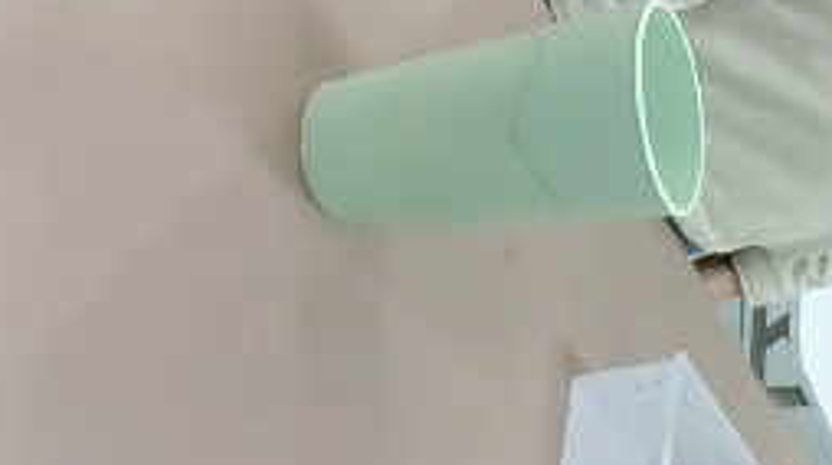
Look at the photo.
Measured from the camera, the cup at pixel [496, 135] is 46 cm away.
The cup at pixel [496, 135] measures 7 cm across.
At full length, the cup at pixel [496, 135] measures close to 18 cm.
